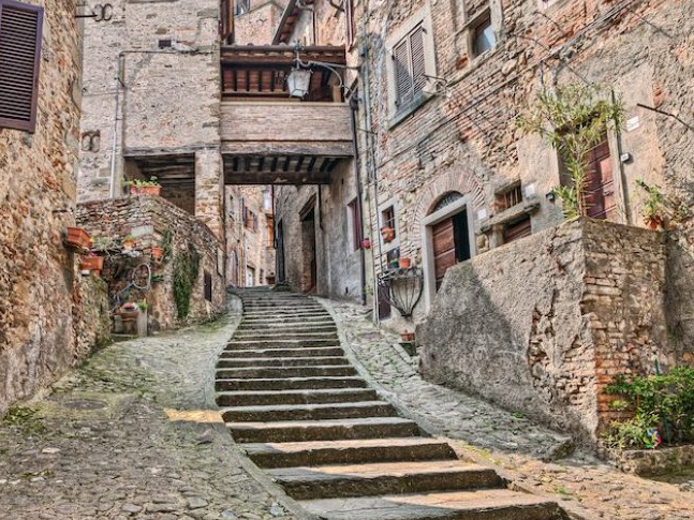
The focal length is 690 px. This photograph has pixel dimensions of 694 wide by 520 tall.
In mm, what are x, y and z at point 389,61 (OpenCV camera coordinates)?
(858, -3982, 13961)

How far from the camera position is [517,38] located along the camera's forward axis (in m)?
10.8

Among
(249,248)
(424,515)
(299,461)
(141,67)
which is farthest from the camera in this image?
(249,248)

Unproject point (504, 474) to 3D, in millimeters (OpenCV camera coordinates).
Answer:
(1316, 1795, 5711)

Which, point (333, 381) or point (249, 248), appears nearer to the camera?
point (333, 381)

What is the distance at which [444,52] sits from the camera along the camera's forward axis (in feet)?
40.9

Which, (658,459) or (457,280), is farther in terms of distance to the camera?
(457,280)

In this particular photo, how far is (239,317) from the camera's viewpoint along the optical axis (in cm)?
1370

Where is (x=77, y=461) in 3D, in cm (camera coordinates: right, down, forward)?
(-216, 162, 540)

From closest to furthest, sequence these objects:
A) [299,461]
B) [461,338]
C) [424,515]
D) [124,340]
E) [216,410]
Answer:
[424,515] < [299,461] < [216,410] < [461,338] < [124,340]

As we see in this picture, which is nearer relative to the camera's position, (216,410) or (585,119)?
(216,410)

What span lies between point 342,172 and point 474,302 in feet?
31.2

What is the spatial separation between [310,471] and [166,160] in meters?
13.2

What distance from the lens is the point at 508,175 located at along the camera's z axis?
10711 mm

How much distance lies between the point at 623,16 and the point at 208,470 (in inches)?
298

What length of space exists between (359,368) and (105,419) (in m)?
3.62

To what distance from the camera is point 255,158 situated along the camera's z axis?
17.0 metres

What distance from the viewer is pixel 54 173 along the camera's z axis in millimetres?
8160

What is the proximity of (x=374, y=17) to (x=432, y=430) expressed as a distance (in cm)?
1044

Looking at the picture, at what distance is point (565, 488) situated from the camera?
568 cm

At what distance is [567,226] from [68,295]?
5.87 m

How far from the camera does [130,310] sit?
1098 cm

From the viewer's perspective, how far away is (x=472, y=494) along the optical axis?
535 cm
